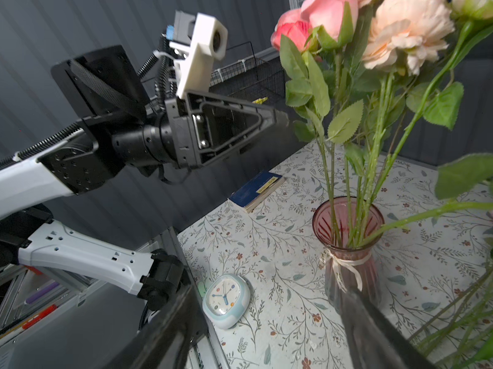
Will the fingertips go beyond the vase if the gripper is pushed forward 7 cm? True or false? False.
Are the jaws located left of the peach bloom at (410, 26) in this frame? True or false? True.
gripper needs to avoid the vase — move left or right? Left.
